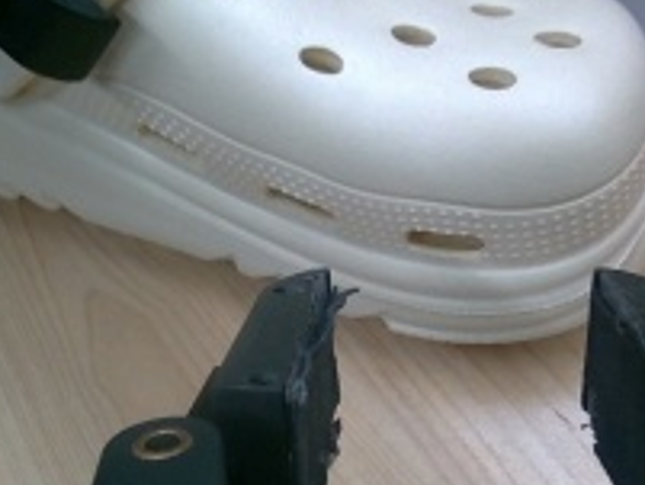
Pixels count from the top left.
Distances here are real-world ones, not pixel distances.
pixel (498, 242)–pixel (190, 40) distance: 7.9 centimetres
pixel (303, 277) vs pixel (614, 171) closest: pixel (303, 277)
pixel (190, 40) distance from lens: 15.6 centimetres
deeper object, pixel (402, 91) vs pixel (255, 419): pixel (402, 91)
